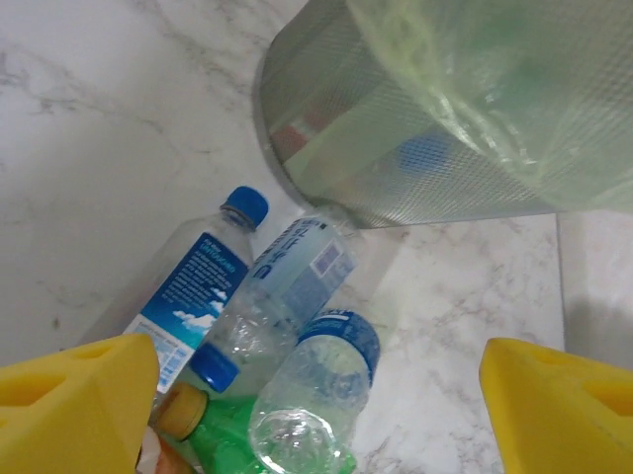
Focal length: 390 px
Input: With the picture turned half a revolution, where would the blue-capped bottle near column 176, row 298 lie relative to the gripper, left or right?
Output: right
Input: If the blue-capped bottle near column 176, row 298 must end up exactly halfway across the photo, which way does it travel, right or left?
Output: right
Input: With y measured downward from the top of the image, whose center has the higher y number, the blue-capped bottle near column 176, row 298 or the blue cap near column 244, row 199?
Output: the blue-capped bottle
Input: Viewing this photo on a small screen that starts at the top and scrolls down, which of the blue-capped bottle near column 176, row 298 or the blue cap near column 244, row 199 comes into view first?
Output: the blue cap
